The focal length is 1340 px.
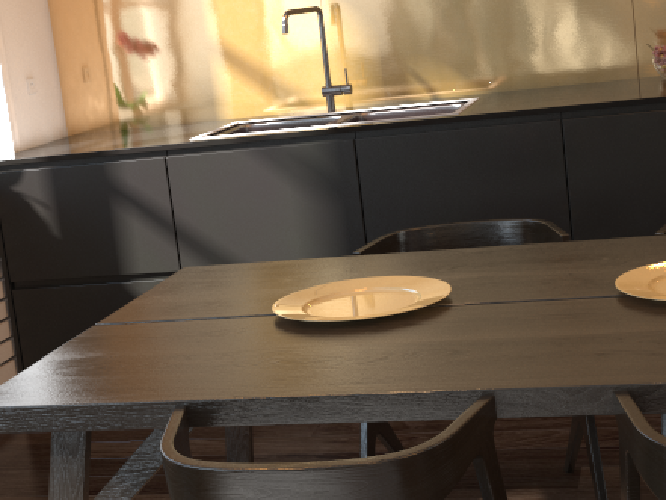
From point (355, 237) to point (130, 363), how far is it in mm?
1832

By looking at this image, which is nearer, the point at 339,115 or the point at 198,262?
the point at 198,262

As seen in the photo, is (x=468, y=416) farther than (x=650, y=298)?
No

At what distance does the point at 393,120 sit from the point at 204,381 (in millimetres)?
2031

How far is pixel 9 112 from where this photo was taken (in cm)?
464

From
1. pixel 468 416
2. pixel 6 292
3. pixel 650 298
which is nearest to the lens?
pixel 468 416

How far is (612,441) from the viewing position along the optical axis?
3.69m

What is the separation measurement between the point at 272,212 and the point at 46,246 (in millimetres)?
807

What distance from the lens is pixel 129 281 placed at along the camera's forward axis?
442 centimetres

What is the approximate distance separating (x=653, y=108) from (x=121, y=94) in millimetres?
2064

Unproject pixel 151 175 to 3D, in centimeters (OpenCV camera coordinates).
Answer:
(-59, -24, 430)

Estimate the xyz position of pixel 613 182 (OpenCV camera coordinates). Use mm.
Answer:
(824, -201, 3957)

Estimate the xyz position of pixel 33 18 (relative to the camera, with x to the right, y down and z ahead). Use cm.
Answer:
(-111, -86, 489)

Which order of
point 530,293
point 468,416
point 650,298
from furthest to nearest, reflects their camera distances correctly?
point 530,293
point 650,298
point 468,416

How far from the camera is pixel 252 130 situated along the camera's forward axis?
4.70 metres

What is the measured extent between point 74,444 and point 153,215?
6.87 ft

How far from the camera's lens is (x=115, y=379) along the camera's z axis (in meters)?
2.32

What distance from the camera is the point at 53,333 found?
451 centimetres

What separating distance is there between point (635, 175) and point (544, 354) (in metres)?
1.89

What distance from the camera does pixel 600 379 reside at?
6.57ft

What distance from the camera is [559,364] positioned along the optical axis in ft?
6.90

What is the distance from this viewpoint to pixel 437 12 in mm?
4675

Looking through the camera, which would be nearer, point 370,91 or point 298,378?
point 298,378
